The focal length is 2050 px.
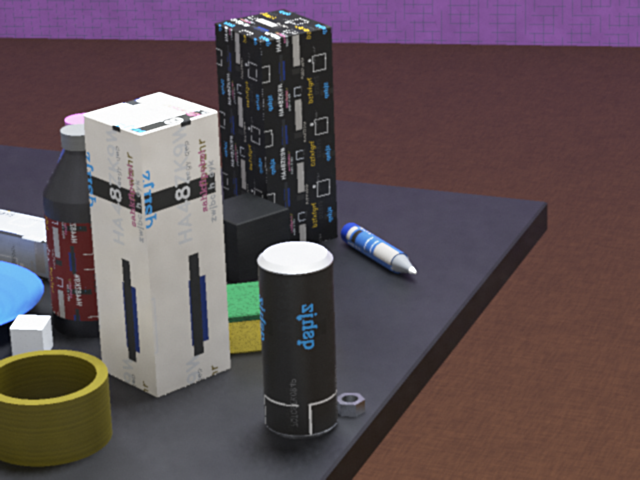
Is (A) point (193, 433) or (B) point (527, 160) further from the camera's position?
(B) point (527, 160)

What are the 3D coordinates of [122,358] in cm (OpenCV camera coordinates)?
(-15.0, 9.0, 155.6)

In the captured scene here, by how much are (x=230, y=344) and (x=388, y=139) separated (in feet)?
8.790

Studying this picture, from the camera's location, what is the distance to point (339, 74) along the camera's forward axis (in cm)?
469.5

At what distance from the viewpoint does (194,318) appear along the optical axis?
1.540 m

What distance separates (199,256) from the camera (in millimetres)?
1527

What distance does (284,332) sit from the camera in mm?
1432

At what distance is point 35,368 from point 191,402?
11.9cm

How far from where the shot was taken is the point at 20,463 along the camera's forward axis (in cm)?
144.0

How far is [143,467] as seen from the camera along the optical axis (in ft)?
4.698

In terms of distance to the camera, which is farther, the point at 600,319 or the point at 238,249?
the point at 600,319

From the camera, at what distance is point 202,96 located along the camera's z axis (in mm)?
4571

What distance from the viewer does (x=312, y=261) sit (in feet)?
4.666

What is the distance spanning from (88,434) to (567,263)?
2233 millimetres

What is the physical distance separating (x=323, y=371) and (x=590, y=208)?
8.046ft

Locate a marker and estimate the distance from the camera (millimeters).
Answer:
[376, 249], 1760 millimeters

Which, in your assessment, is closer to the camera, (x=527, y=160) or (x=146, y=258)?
(x=146, y=258)

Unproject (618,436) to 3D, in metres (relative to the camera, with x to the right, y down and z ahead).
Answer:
(0.434, 0.285, 2.975)
